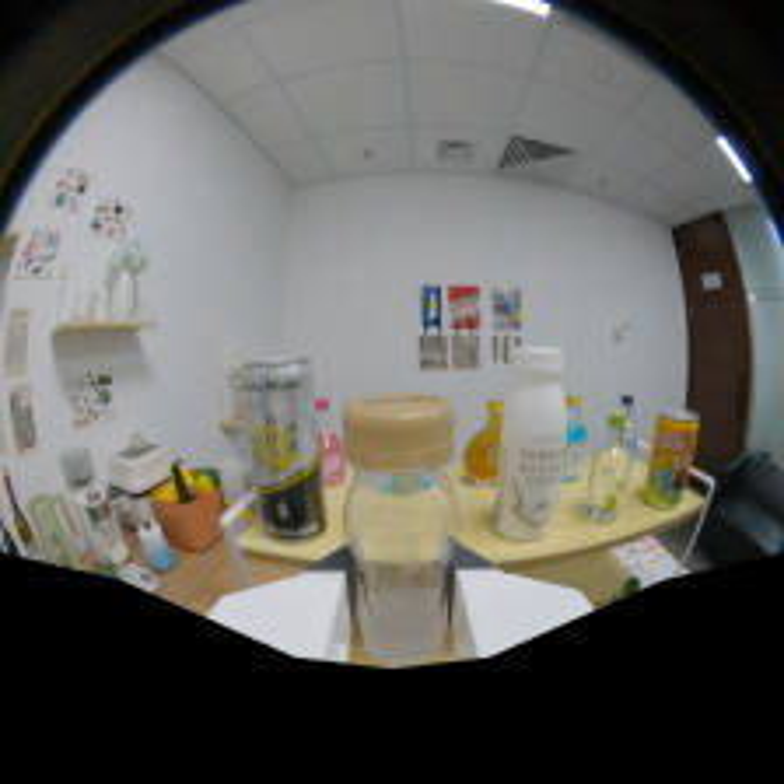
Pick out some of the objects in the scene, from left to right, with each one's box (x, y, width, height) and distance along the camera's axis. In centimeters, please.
1. orange basket: [150, 486, 74, 67], 56.5 cm
2. black and silver can: [242, 357, 84, 182], 19.4 cm
3. pink bottle: [315, 399, 28, 87], 32.3 cm
4. orange liquid bottle: [462, 399, 42, 87], 31.0 cm
5. white plastic bottle: [494, 346, 73, 193], 19.2 cm
6. blue liquid bottle: [560, 396, 28, 87], 29.0 cm
7. clear bottle with green cap: [584, 413, 46, 112], 19.9 cm

